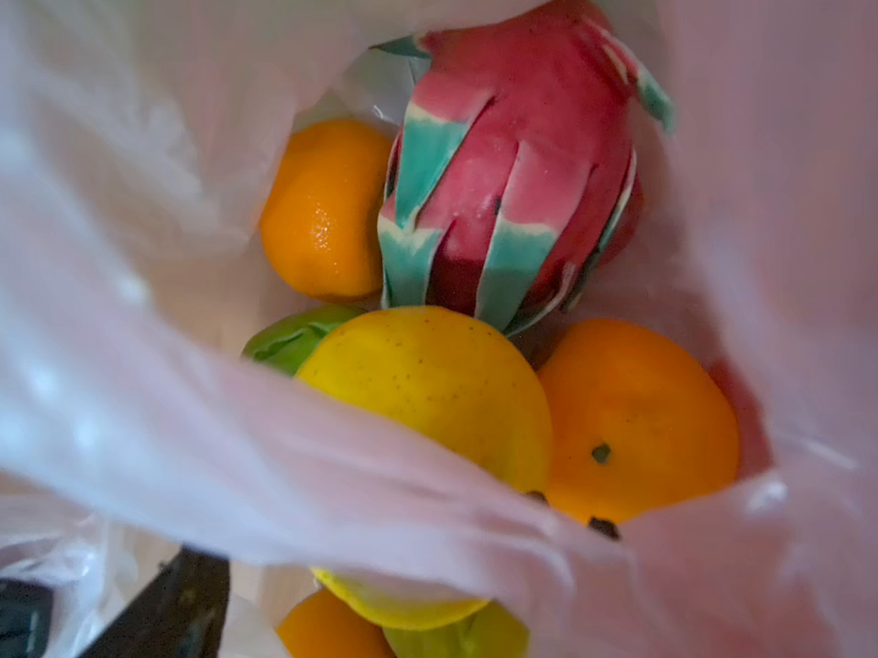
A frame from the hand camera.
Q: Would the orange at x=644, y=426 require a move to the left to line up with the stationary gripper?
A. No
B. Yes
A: B
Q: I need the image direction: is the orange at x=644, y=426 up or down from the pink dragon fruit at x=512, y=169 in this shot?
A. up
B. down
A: B
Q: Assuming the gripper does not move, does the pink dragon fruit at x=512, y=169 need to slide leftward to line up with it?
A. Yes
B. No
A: A
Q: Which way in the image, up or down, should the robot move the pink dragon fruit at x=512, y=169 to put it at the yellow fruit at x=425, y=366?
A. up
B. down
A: B
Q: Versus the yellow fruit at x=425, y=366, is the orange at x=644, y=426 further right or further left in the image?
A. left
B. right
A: B
